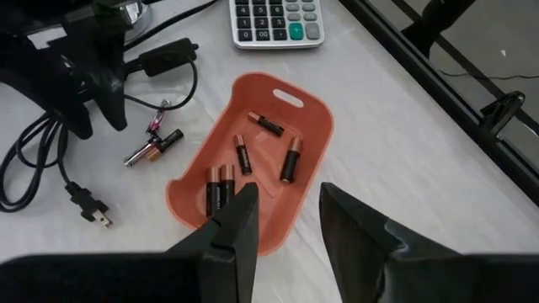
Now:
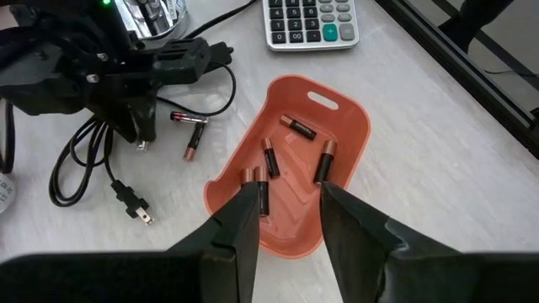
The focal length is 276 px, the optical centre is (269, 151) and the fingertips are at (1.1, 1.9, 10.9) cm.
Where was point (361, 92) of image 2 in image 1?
[326, 90]
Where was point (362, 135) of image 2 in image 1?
[326, 133]
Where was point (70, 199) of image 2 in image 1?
[17, 204]
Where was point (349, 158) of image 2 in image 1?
[313, 155]
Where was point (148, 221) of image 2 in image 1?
[107, 224]
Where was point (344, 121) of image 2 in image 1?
[309, 118]
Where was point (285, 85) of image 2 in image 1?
[250, 82]
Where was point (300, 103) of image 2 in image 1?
[266, 101]
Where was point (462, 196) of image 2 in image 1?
[422, 191]
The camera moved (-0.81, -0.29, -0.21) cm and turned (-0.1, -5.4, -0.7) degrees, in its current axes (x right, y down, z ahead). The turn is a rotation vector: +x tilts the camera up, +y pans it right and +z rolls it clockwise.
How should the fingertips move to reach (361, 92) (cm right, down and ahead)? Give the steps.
Same point in image 1: (326, 90)
Lens distortion: small
With the camera's turn undone = (326, 90) rotated by (0.1, 5.4, 0.7) degrees = (355, 89)
Parallax in x = 355 - 361 = -6 px, too small to triangulate
Estimated depth ≈ 33.2 cm
Right of the camera = (x - centre x) · depth / focal length = (361 - 269) · 33.2 / 276 = 11.1 cm
Down from the camera = (y - centre y) · depth / focal length = (92 - 151) · 33.2 / 276 = -7.1 cm
From the fingertips = (right, down, depth) - fingertips = (11.1, -7.1, 33.2) - (1.1, 1.9, 10.9) = (10.0, -9.0, 22.3) cm
Between the fingers? no
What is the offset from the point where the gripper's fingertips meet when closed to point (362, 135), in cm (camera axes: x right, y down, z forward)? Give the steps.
Same point in image 1: (326, 133)
Lens distortion: small
With the camera's turn undone = (326, 133) rotated by (0.1, 5.4, 0.7) degrees = (354, 133)
Parallax in x = 354 - 362 = -8 px, too small to triangulate
Estimated depth ≈ 24.9 cm
Right of the camera = (x - centre x) · depth / focal length = (362 - 269) · 24.9 / 276 = 8.4 cm
Down from the camera = (y - centre y) · depth / focal length = (135 - 151) · 24.9 / 276 = -1.4 cm
From the fingertips = (right, down, depth) - fingertips = (8.4, -1.4, 24.9) - (1.1, 1.9, 10.9) = (7.3, -3.3, 14.0) cm
Between the fingers? no
